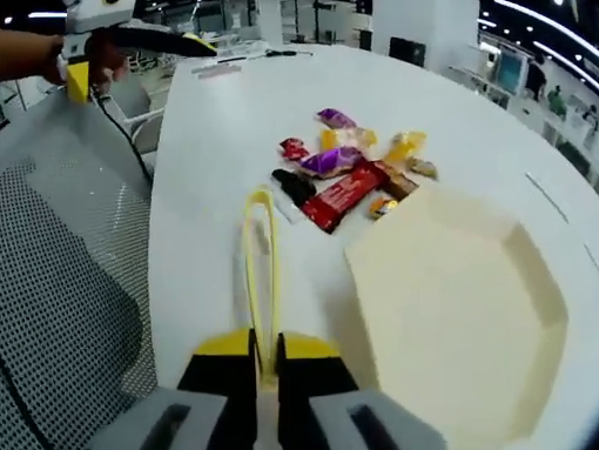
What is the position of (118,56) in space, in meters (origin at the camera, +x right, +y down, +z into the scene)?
(-0.203, -0.199, 0.177)

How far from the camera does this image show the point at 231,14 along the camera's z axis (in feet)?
12.83

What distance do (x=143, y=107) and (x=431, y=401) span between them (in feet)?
5.32

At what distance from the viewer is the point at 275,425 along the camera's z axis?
0.10 m

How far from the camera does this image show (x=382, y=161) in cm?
25.6

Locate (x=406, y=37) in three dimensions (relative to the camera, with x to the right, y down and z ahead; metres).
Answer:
(1.300, -2.088, 1.987)

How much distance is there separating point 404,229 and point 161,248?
19.7 cm

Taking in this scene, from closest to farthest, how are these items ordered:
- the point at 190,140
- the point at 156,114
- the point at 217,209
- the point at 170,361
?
the point at 170,361
the point at 217,209
the point at 190,140
the point at 156,114

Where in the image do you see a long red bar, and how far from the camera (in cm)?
(344, 195), 21.4 cm

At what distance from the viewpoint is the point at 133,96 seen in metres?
1.02

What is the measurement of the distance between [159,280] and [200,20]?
6.37 metres

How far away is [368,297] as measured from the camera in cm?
12.7

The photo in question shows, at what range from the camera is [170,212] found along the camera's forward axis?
0.21m

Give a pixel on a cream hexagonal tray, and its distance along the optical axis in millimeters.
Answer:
[462, 311], 145 millimeters

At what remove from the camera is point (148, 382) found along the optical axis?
0.365 ft

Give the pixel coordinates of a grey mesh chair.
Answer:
[27,288]

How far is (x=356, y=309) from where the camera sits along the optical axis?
0.510 feet

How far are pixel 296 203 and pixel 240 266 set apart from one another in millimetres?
78

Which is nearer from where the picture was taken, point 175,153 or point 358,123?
point 175,153

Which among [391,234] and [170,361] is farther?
[391,234]

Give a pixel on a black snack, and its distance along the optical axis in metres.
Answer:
[294,185], 0.227 metres
